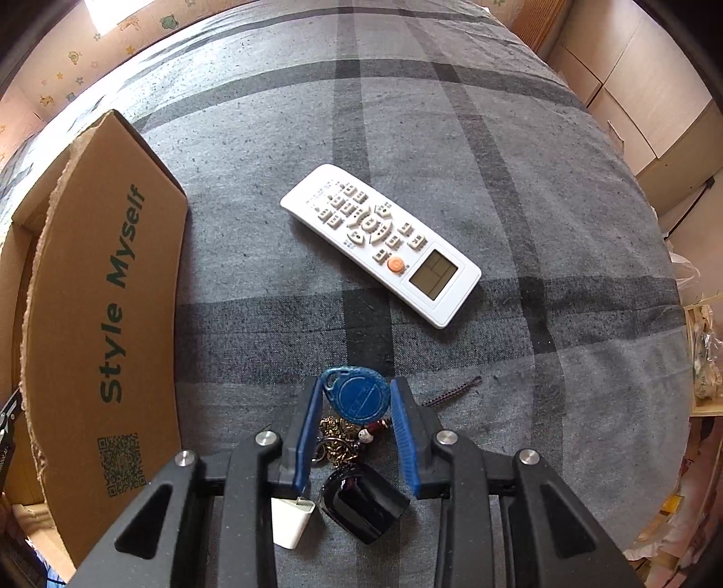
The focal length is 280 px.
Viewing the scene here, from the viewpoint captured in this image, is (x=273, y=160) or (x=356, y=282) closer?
(x=356, y=282)

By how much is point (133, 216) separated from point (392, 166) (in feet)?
0.598

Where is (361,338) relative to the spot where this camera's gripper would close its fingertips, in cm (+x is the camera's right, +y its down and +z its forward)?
(0.2, -2.3, 3.1)

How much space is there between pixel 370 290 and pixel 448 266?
0.161 feet

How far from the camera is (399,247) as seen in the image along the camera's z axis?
160 mm

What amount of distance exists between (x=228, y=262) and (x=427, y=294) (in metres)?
0.132

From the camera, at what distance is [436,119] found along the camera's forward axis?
20.1 cm

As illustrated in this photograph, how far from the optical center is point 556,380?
0.144 m

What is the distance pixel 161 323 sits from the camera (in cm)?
14.9

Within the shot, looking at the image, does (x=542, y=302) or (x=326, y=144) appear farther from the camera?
(x=326, y=144)

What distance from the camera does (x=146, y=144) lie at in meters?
0.122

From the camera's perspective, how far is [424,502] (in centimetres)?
13.5

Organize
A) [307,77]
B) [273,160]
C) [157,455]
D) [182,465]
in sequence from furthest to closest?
[307,77]
[273,160]
[157,455]
[182,465]

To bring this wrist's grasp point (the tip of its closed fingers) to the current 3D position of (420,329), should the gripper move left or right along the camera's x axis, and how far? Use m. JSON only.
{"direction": "right", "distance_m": 0.036}

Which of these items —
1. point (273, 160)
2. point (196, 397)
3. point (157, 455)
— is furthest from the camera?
point (273, 160)

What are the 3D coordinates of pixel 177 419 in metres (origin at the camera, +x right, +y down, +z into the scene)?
(-0.120, 0.071, 0.149)

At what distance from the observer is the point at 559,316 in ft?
0.510

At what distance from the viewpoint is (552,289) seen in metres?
0.160

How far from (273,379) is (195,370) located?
5.7cm

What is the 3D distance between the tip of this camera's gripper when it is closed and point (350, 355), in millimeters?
32

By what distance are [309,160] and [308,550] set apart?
0.279 m

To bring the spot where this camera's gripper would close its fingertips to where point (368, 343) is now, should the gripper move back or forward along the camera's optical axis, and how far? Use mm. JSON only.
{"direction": "forward", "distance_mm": 30}

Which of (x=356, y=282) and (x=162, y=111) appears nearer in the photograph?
(x=356, y=282)

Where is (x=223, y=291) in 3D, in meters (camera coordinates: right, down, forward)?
(-0.088, -0.015, 0.170)

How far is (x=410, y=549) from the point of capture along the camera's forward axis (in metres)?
0.126

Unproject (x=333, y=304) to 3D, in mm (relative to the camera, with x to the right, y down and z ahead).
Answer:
(-14, -6, 166)

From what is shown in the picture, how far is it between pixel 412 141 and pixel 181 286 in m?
0.212
